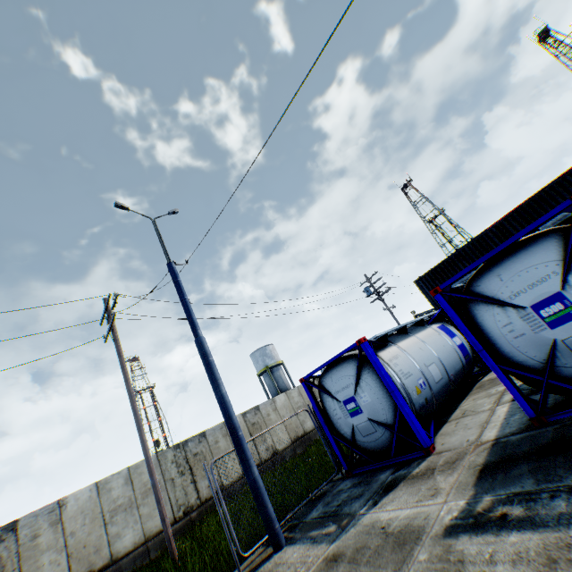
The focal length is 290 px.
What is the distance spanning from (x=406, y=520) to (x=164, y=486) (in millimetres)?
12442

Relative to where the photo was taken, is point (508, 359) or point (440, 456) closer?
point (508, 359)

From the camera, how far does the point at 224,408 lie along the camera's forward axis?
714cm

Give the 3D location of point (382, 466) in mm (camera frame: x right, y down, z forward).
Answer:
(2535, 4731, 7477)

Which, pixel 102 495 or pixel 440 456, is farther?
pixel 102 495

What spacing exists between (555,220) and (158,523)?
666 inches

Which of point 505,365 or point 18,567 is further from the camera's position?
point 18,567

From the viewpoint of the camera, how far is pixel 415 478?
582 centimetres

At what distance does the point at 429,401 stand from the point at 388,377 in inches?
70.5

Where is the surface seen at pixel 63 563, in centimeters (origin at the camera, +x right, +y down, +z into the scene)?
(-789, 985, 1016)

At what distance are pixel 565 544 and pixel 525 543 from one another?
372 mm

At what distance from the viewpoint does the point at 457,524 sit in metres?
3.84

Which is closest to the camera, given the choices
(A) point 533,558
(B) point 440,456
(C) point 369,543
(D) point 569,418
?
(A) point 533,558

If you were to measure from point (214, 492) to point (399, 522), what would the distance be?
408 centimetres

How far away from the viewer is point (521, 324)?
5.30m

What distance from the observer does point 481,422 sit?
680 centimetres

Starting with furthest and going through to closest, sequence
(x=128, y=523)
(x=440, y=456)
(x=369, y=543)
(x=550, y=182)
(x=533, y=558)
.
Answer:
(x=550, y=182) → (x=128, y=523) → (x=440, y=456) → (x=369, y=543) → (x=533, y=558)

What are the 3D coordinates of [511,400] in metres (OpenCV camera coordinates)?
(5.58, 2.84, 7.07)

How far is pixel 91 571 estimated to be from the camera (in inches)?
409

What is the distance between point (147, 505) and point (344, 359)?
36.9ft

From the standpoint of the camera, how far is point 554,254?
500 centimetres

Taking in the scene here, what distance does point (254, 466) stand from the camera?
6695 millimetres

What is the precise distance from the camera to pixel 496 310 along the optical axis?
18.4 feet
